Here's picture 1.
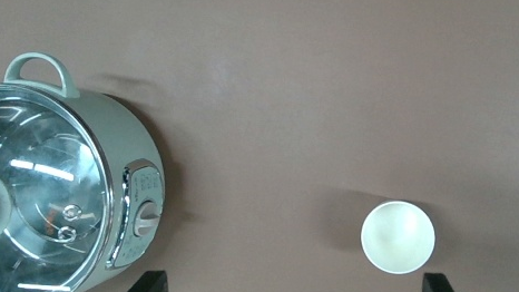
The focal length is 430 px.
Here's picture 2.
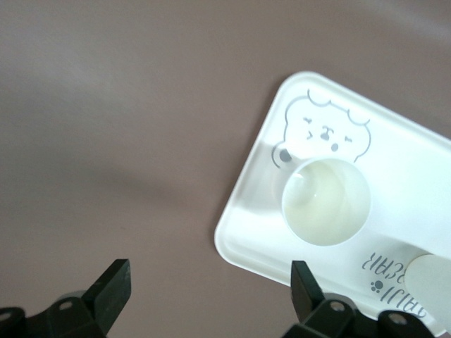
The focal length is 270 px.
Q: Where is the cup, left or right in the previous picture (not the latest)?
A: right
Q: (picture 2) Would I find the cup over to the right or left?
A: right
